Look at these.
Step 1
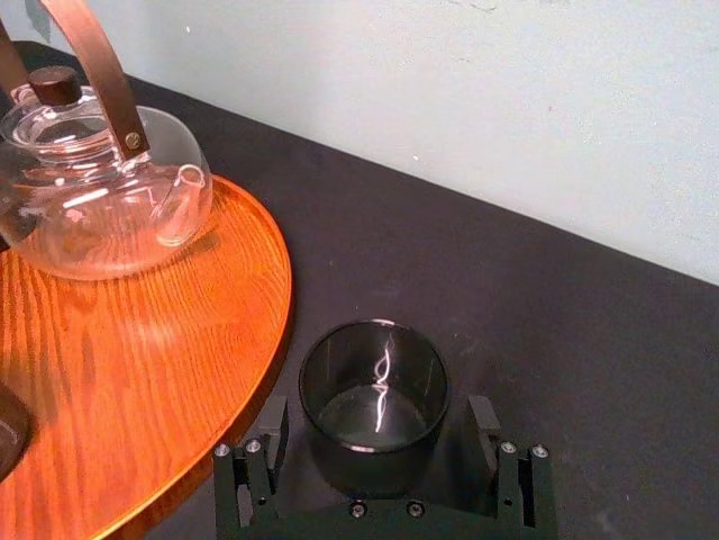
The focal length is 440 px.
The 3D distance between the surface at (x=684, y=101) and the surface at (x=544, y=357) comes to seventeen centimetres.
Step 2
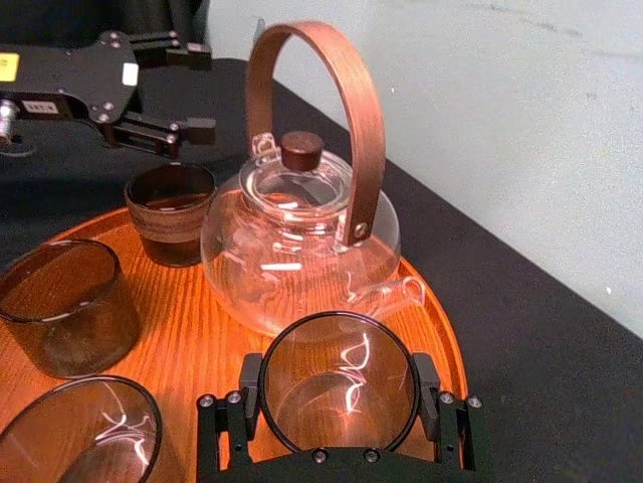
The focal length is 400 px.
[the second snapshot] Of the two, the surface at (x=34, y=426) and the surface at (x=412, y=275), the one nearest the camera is the surface at (x=34, y=426).
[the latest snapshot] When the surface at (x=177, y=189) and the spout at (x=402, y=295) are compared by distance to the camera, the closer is the spout at (x=402, y=295).
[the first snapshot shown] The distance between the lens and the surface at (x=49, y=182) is twenty-six centimetres.
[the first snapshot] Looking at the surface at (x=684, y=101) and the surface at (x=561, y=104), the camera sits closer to the surface at (x=684, y=101).
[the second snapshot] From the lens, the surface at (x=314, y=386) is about twenty-one centimetres away.
